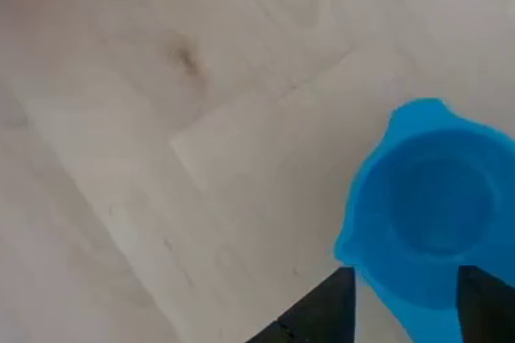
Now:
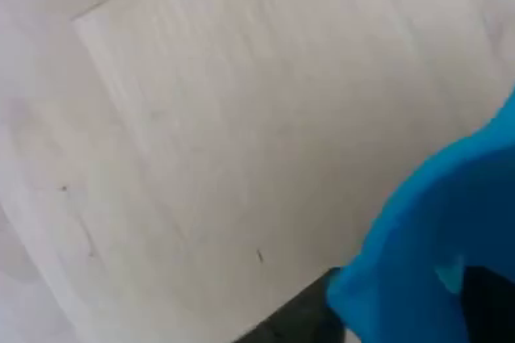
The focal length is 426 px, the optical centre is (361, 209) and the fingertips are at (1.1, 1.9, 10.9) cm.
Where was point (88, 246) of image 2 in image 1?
[185, 277]
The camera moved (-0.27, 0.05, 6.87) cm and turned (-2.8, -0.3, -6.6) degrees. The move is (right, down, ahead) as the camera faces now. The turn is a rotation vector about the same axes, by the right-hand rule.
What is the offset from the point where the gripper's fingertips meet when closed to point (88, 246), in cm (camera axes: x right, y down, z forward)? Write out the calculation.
In image 1: (185, 277)
Lens distortion: small
Corrected for the turn = (185, 277) rotated by (2.8, 0.3, 6.6) degrees = (183, 235)
Disparity in x = 183 - 88 = 95 px
Pixels from centre = 183 - 361 = -178 px
Depth = (focal length * move right - pixels from centre * move ahead) / disparity = (426 * (-0.27) - (-178) * 6.87) / 95 = (-115.02 - (-1222.86)) / 95 = 1107.84 / 95 = 11.7 cm
Right of the camera = (x - centre x) * depth / focal length = (88 - 361) * 11.7 / 426 = -7.5 cm
Down from the camera = (y - centre y) * depth / focal length = (246 - 209) * 11.7 / 426 = 1.0 cm
Offset = (right, down, depth) - fingertips = (-7.5, 1.0, 11.7) - (1.1, 1.9, 10.9) = (-8.6, -0.9, 0.8) cm
Between the fingers? no
